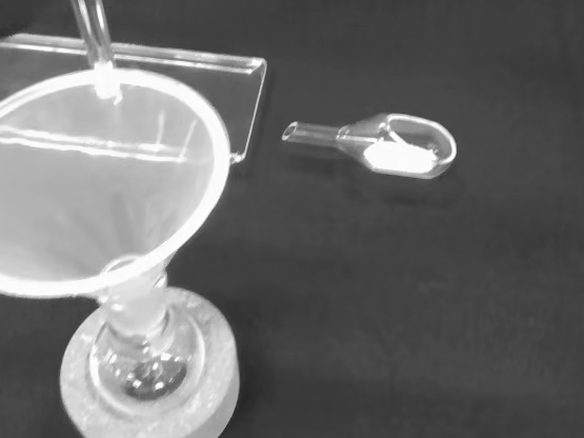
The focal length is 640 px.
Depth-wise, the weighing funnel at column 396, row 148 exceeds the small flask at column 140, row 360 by 0.129 m.
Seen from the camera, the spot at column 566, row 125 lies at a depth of 0.433 m.
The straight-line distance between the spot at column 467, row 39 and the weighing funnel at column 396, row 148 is 0.141 m.
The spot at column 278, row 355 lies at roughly 0.329 m from the camera.
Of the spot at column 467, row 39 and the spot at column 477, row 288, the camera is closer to the spot at column 477, row 288.
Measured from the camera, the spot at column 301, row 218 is 0.381 m away.
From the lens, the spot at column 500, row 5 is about 0.512 m away.
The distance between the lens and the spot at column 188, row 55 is 0.467 m.
